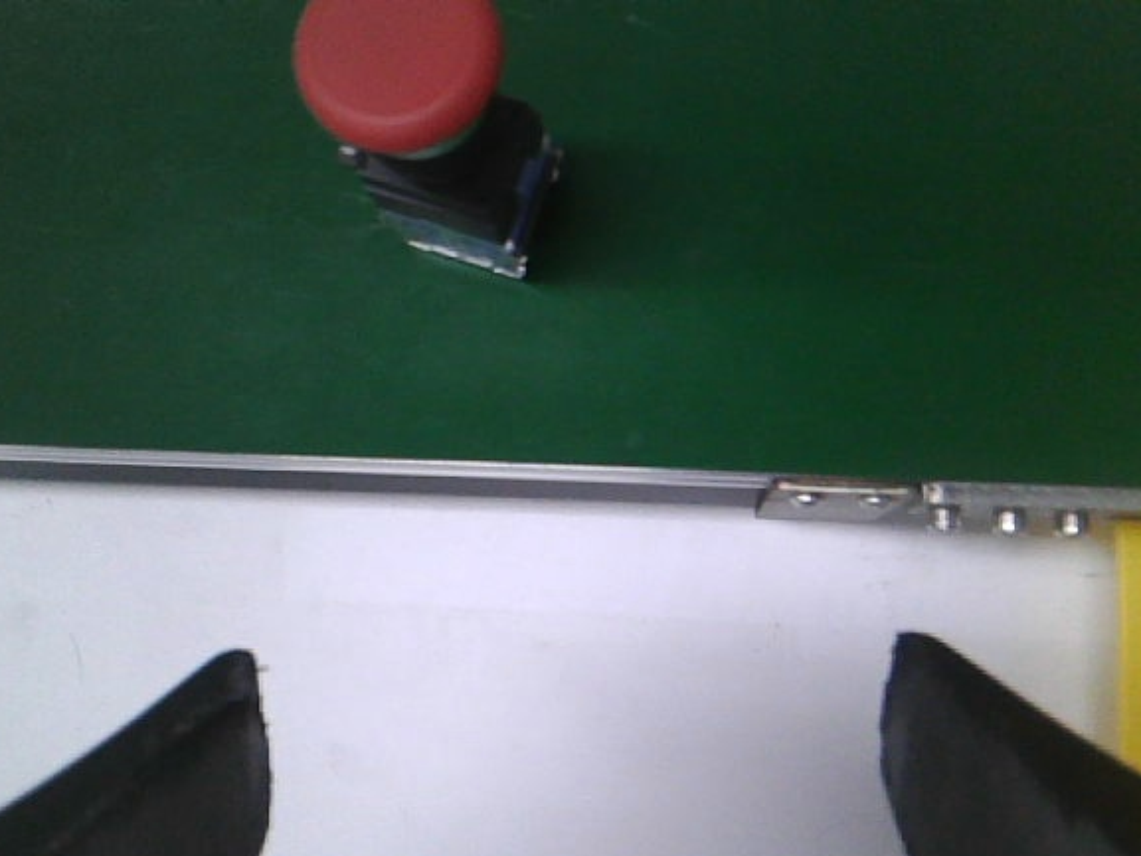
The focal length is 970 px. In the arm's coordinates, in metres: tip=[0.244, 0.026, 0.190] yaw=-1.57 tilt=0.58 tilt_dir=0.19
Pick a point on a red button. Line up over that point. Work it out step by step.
Red button: at (398, 74)
Going straight down, the gripper lands at: (665, 682)
Error right in the picture ~ -0.032 m
Error up in the picture ~ 0.102 m
Picture right, in the arm's axes = (cos(yaw), sin(yaw)) = (cos(-1.57), sin(-1.57)) = (0.001, -1.000)
Picture up, in the arm's axes = (-sin(yaw), cos(yaw)) = (1.000, 0.001)
Move = error right * picture right + error up * picture up = -0.032 * (0.001, -1.000) + 0.102 * (1.000, 0.001) = (0.102, 0.032) m
Target = tip + move = (0.244, 0.026) + (0.102, 0.032) = (0.346, 0.058) m
Distance to move = sqrt(0.102**2 + 0.032**2) = 0.107 m
Lined up before the move (within 0.02 m)? 0.107 >= 0.02, so no
